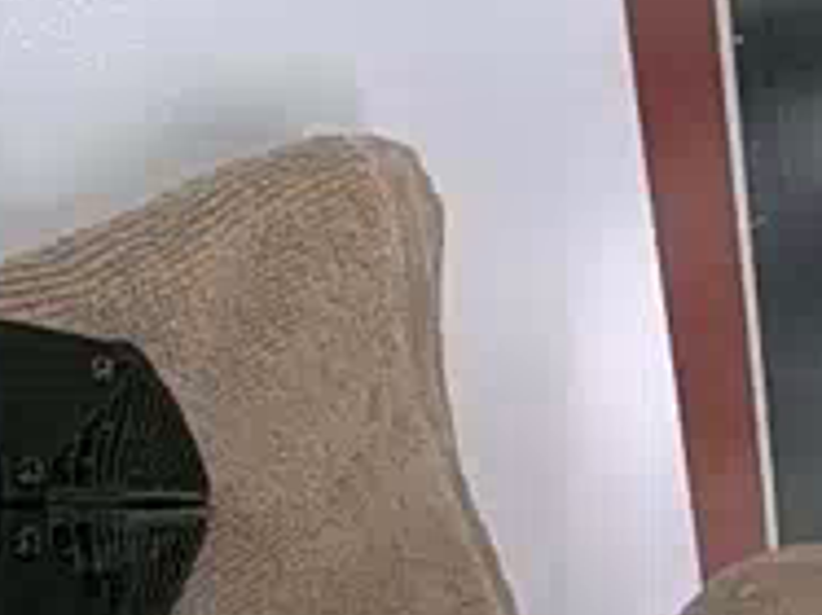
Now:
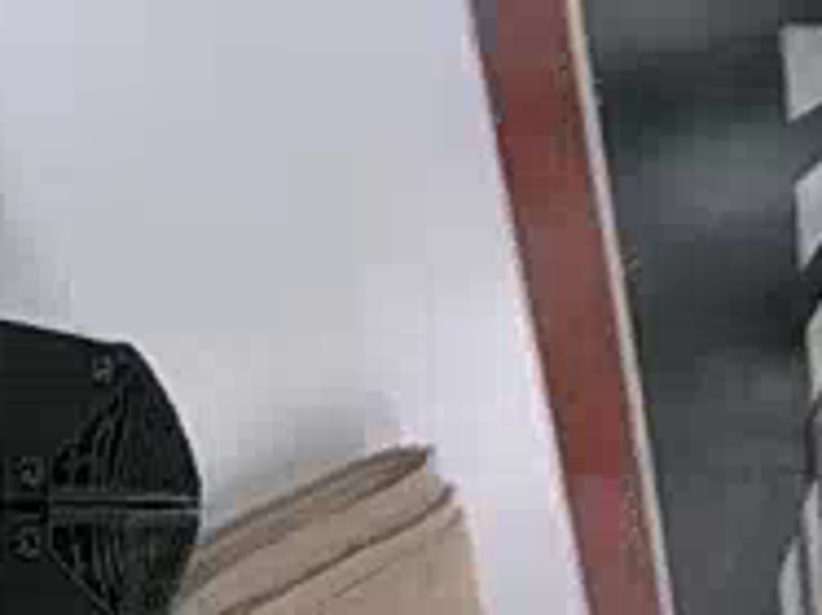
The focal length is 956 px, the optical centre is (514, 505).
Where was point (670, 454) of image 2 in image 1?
[789, 422]
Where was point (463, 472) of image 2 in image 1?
[568, 434]
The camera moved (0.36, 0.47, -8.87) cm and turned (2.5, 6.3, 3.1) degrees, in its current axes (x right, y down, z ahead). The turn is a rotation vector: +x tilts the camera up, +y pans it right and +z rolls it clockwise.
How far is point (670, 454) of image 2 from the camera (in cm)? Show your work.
In image 1: (789, 422)
Lens distortion: small
Corrected for the turn = (789, 422) rotated by (-2.5, -6.3, -3.1) degrees = (674, 454)
Shift in x = 674 - 670 = 4 px, too small to triangulate
Depth ~ 358.1 cm
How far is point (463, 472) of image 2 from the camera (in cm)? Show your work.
In image 1: (568, 434)
Lens distortion: small
Corrected for the turn = (568, 434) rotated by (-2.5, -6.3, -3.1) degrees = (460, 476)
Shift in y = 476 - 472 = 4 px, too small to triangulate
Depth ~ 44.5 cm
